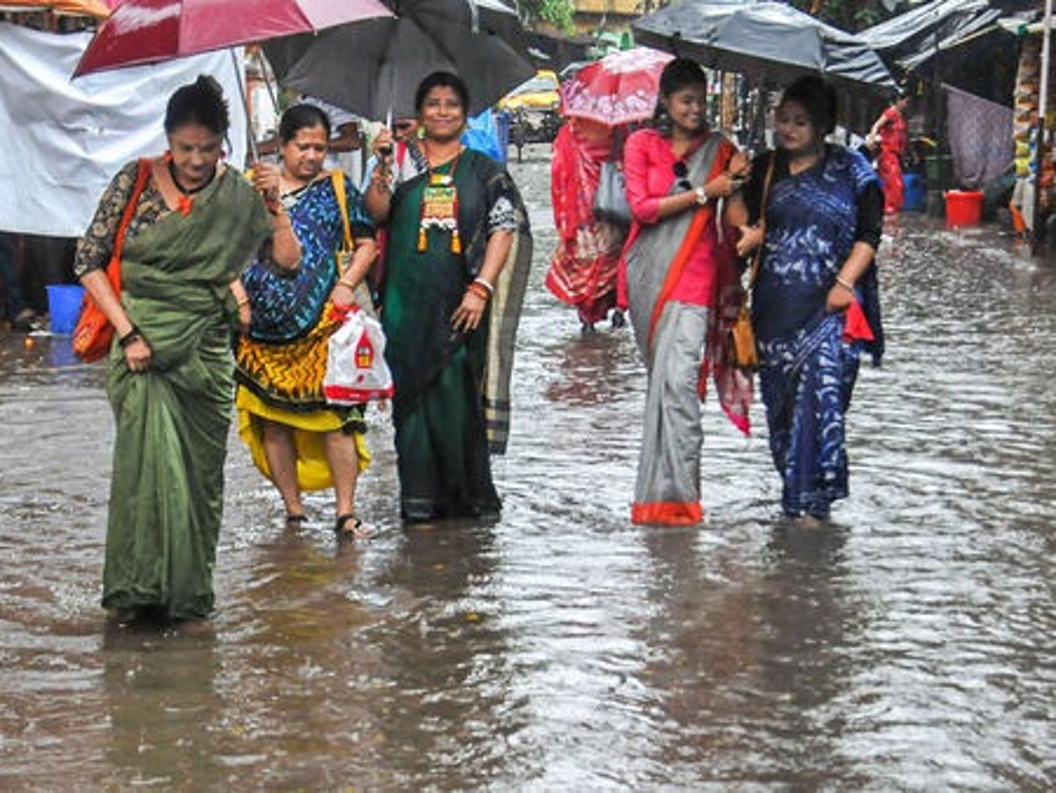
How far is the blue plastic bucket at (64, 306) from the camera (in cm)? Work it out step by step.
Edge pixels: (64, 283), (64, 335)
Physical size ≈ 35.7 cm
Size in pixels = 335 - 283 = 52 px
Focal length ≈ 2120 px
Distance = focal length · physical size / size in pixels = 2120 · 35.7 / 52 = 1455.5 cm
